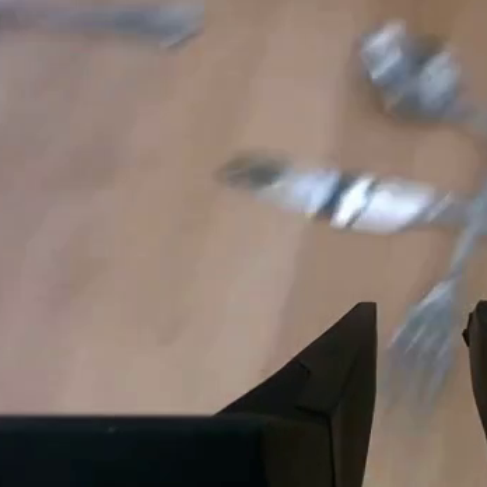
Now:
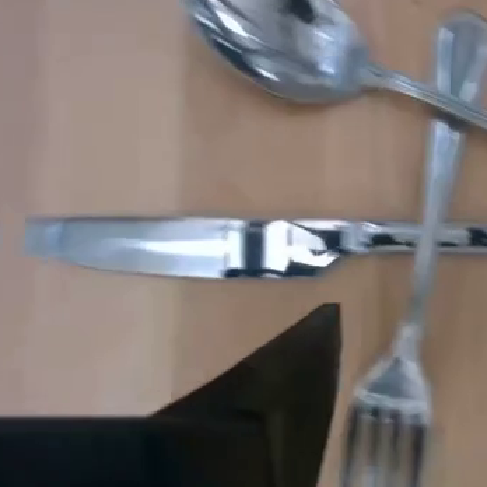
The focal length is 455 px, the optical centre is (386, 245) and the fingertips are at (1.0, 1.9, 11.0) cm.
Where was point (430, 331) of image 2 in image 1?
[463, 286]
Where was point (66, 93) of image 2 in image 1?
[267, 94]
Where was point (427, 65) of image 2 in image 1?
out of view
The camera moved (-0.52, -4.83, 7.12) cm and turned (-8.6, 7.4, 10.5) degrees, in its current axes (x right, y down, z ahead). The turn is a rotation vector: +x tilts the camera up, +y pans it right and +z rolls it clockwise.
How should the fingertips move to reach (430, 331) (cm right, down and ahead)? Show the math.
In image 1: (463, 286)
Lens distortion: small
With the camera's turn undone = (463, 286) rotated by (8.6, -7.4, -10.5) degrees = (404, 209)
Shift in y = 209 − 331 = -122 px
Pixels from centre = 209 − 245 = -36 px
Depth = (focal length × move down − pixels from centre × move ahead) / shift = (455 × (-4.83) − (-36) × 7.12) / (-122) = (-2197.65 − (-256.32)) / (-122) = -1941.33 / (-122) = 15.9 cm
Right of the camera = (x − centre x) × depth / focal length = (430 − 386) × 15.9 / 455 = 1.5 cm
Down from the camera = (y − centre y) × depth / focal length = (331 − 245) × 15.9 / 455 = 3.0 cm
From the fingertips = (right, down, depth) − fingertips = (1.5, 3.0, 15.9) − (1.0, 1.9, 11.0) = (0.5, 1.1, 4.9) cm
If I closed now, would that point be between the fingertips? no
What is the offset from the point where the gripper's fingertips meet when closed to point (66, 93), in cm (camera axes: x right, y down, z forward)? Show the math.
In image 1: (267, 94)
Lens distortion: small
With the camera's turn undone = (267, 94) rotated by (8.6, -7.4, -10.5) degrees = (156, 38)
Shift in x = 156 − 66 = 90 px
Pixels from centre = 156 − 386 = -230 px
Depth = (focal length × move right − pixels from centre × move ahead) / shift = (455 × (-0.52) − (-230) × 7.12) / 90 = (-236.6 − (-1637.6)) / 90 = 1401 / 90 = 15.6 cm
Right of the camera ≈ -11.1 cm
Down from the camera ≈ -5.3 cm
From the fingertips = (right, down, depth) − fingertips = (-11.1, -5.3, 15.6) − (1.0, 1.9, 11.0) = (-12.1, -7.2, 4.6) cm
If I closed now, would that point be between the fingertips? no
